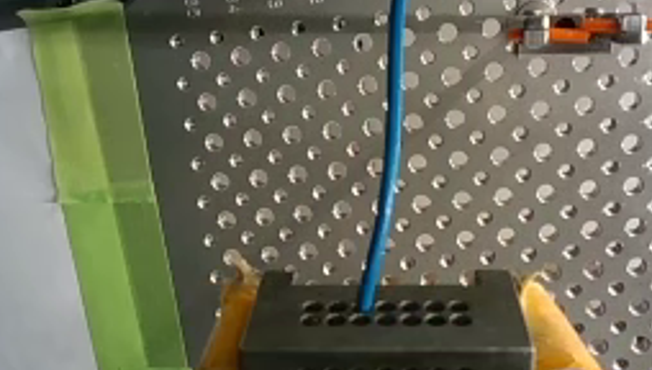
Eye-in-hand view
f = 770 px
Is distance camera to the spot at (540, 39) smaller than 20in? (yes/no) Answer: yes
Depth estimate for the spot at (273, 39), please. Round it. Tell me briefly. Answer: Somewhere near 15in.
Say the depth of the spot at (47, 191). Round it. Tell me briefly. Answer: About 16in.
